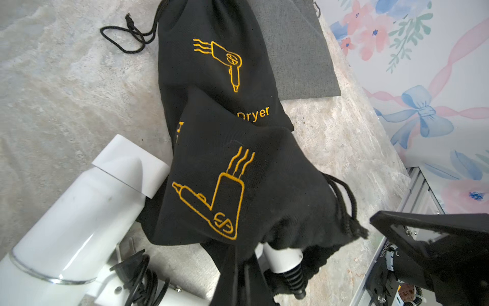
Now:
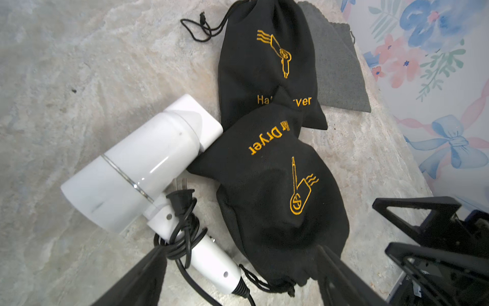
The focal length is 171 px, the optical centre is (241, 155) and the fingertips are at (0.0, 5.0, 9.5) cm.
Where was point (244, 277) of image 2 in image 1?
out of view
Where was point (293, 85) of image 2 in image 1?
[246, 97]
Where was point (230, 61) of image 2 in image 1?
[169, 78]
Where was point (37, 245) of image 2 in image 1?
out of view
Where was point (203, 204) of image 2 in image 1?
[165, 248]
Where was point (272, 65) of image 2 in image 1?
[218, 79]
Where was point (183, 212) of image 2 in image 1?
[131, 284]
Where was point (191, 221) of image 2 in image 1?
[144, 289]
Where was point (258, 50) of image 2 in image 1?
[198, 63]
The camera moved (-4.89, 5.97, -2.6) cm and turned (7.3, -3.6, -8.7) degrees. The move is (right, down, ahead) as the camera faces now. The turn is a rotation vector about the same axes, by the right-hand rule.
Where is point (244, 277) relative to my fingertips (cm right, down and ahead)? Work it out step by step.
Match in image 1: out of view, so can't triangulate
Estimated depth ~ 23.2 cm
Right of the camera ~ 0.5 cm
Down from the camera ~ 15.4 cm
From the fingertips = (right, down, depth) - fingertips = (0.5, 15.4, 23.2) - (0.0, 5.0, 9.5) = (0.5, 10.4, 13.7) cm
Between the fingers? no
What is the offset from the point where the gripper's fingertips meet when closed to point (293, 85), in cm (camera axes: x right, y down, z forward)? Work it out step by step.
Match in image 1: (246, 97)
Lens distortion: small
With the camera's turn undone = (246, 97) rotated by (-7.3, 3.6, 8.7) degrees = (263, 122)
Parallax in y = 122 - 85 = 37 px
Pixels from centre = 122 - 155 = -33 px
Depth = (focal length * move down - pixels from centre * move ahead) / parallax = (171 * 5.97 - (-33) * (-2.6)) / 37 = (1020.87 - 85.8) / 37 = 935.07 / 37 = 25.3 cm
Right of the camera ~ 7.7 cm
Down from the camera ~ -9.7 cm
From the fingertips = (right, down, depth) - fingertips = (7.7, -9.7, 25.3) - (0.0, 5.0, 9.5) = (7.7, -14.7, 15.8) cm
Between the fingers? no
